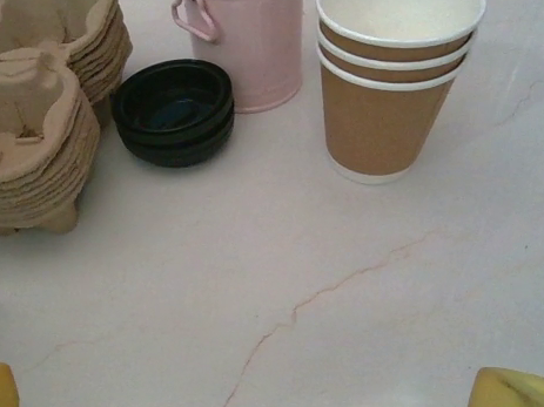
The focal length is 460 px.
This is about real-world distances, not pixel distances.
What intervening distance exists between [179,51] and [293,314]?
0.30 meters

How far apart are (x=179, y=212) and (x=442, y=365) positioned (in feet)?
0.62

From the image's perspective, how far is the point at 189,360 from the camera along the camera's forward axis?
0.821 ft

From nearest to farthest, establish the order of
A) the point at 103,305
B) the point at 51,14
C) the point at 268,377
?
the point at 268,377
the point at 103,305
the point at 51,14

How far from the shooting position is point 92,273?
0.946 ft

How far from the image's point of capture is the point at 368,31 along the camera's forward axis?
30.5 centimetres

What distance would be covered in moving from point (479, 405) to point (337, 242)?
0.679 ft

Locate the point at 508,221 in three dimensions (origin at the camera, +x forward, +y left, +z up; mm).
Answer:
(307, -151, -12)

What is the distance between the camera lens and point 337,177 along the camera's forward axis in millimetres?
336

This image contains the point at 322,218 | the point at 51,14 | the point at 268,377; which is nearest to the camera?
the point at 268,377

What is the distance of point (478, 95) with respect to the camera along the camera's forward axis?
0.39 meters

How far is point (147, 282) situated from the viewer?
28.3cm

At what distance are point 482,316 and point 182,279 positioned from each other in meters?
0.17

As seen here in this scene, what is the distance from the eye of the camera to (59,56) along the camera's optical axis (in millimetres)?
309

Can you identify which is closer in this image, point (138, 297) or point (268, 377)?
point (268, 377)

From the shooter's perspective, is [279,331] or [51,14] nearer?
[279,331]

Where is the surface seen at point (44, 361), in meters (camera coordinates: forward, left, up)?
(0.251, 0.131, -0.091)

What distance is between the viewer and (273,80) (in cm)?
36.9

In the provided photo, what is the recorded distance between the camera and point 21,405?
235mm

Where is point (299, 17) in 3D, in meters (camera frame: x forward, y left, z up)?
(0.354, -0.020, 0.140)

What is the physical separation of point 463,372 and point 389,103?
0.491ft

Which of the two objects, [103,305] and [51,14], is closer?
[103,305]

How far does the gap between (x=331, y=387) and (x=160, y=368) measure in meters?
0.09
